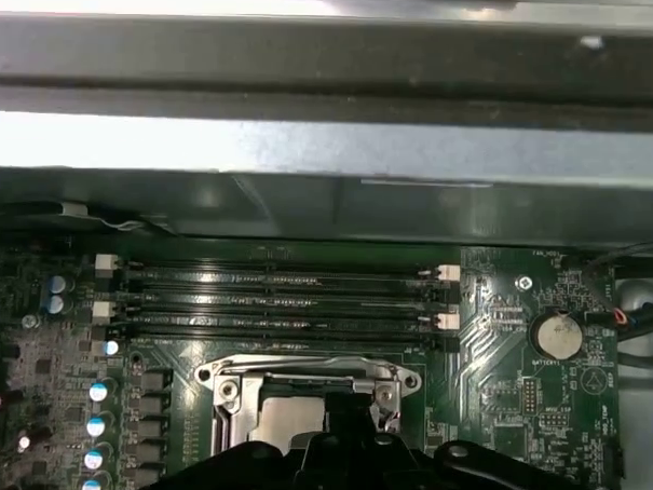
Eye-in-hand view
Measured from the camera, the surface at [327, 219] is 15.3 cm away.
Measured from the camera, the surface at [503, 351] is 19.7 cm away.
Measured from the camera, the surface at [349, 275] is 19.7 cm away.
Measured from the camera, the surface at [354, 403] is 13.8 cm away.
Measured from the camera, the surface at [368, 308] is 19.5 cm away.
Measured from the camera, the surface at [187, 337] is 19.4 cm away.
